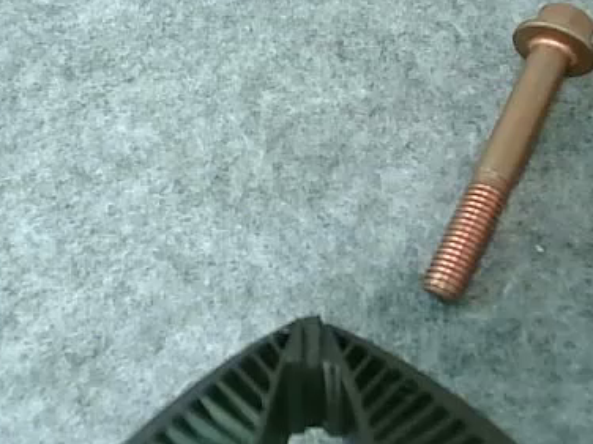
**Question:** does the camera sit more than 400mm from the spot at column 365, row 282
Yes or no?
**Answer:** no

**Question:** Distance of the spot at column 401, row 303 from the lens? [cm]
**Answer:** 16.1cm

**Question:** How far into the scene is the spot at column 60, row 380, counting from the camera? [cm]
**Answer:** 17.1cm

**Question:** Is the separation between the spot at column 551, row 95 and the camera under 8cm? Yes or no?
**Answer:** no

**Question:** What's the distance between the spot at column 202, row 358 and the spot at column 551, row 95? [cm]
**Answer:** 10.1cm

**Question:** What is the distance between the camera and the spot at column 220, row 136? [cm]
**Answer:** 18.5cm

